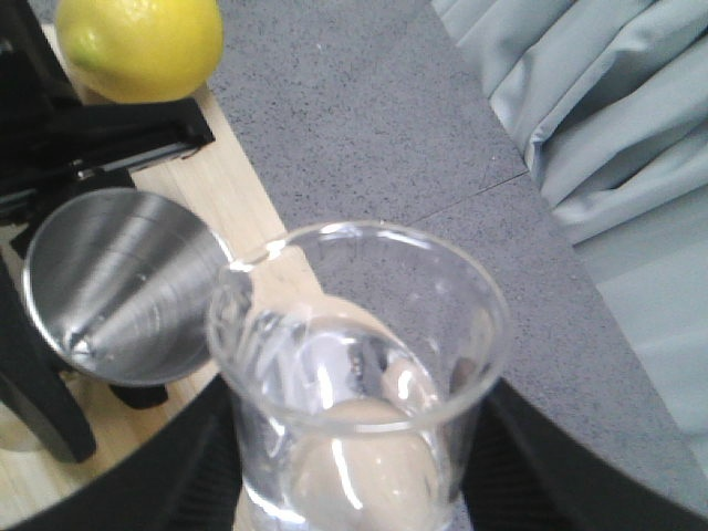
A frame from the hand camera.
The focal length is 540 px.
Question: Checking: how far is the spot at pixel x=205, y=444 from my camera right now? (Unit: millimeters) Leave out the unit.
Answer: 82

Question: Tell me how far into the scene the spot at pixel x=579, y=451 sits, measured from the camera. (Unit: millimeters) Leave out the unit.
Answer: 78

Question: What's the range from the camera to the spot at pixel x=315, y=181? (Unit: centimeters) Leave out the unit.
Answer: 35.4

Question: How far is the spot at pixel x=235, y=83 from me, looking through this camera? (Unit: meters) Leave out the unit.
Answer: 0.345

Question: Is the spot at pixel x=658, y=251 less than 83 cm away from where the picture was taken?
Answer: yes

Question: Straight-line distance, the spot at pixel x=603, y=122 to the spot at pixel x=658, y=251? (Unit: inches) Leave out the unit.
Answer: 5.5

